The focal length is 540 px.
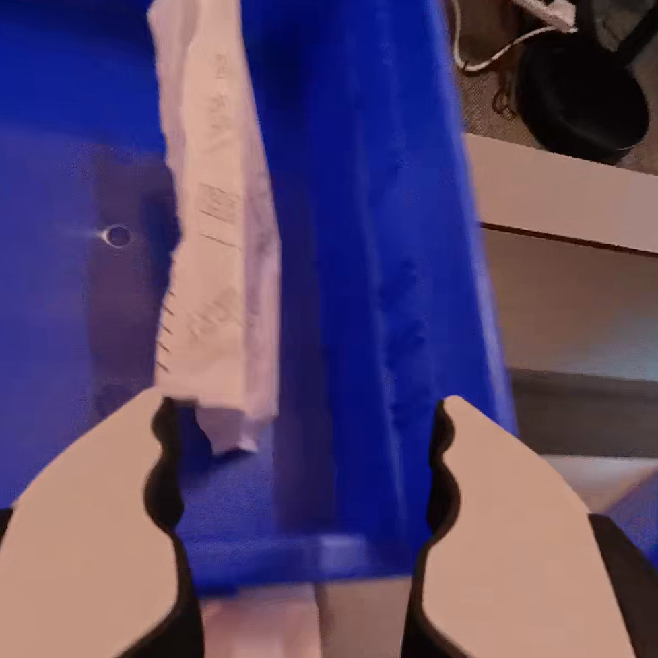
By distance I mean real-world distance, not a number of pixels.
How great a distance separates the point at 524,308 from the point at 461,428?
0.734 feet

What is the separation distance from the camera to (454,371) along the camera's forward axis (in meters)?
0.171

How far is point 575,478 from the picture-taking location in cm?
27.8

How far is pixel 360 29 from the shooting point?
0.262 metres

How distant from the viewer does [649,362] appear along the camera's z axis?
33.2 centimetres

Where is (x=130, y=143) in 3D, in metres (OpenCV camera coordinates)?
(-0.093, -0.082, 0.271)

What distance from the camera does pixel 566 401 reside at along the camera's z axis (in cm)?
29.7

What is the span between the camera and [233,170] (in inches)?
7.28

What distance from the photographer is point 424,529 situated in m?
0.170

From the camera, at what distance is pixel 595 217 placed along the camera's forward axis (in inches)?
14.53

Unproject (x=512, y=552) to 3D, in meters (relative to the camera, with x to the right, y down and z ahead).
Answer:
(0.028, 0.034, 0.078)

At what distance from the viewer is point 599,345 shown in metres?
0.324

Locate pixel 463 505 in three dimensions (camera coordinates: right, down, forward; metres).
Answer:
(0.022, 0.030, 0.087)
